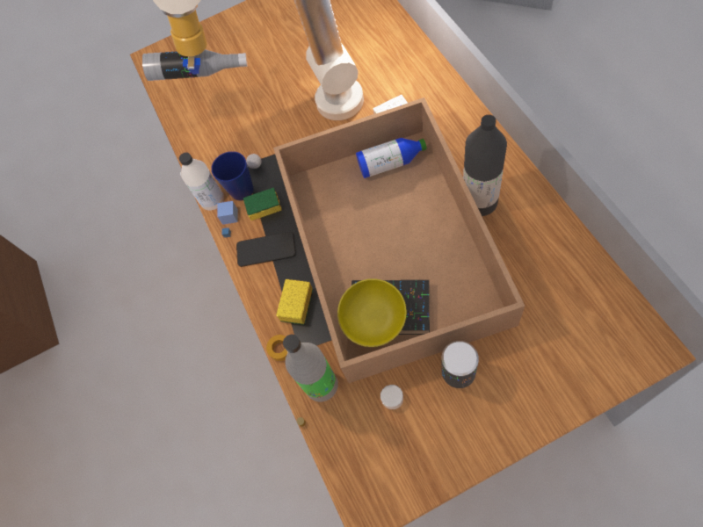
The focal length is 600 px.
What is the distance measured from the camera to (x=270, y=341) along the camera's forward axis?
1379mm

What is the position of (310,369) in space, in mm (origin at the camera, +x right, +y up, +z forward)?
(-78, -203, 1141)

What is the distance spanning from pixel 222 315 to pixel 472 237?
1.125 metres

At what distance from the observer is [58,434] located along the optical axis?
6.897 ft

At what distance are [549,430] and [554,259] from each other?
15.56 inches

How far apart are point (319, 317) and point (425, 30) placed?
3.025ft

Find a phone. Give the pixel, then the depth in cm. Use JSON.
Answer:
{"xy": [265, 249], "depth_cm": 150.0}

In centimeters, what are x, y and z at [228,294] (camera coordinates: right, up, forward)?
(-46.3, -11.8, 225.2)

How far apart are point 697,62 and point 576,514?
184.7 centimetres

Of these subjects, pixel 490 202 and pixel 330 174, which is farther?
pixel 330 174

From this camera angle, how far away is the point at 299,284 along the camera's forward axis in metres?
1.407

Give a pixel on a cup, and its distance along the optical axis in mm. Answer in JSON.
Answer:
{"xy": [231, 169], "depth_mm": 1568}

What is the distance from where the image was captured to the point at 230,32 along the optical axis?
1.870m

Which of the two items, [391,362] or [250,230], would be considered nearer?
[391,362]

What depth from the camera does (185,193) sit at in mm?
2487

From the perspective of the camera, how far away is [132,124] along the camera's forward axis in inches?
106.21

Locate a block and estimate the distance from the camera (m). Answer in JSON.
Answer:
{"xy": [227, 212], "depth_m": 1.525}

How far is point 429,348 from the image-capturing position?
1.282 meters

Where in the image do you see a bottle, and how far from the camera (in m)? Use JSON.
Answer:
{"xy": [176, 68], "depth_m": 1.355}

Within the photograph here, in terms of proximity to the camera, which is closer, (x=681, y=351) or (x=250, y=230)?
(x=681, y=351)

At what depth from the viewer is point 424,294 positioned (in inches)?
53.66
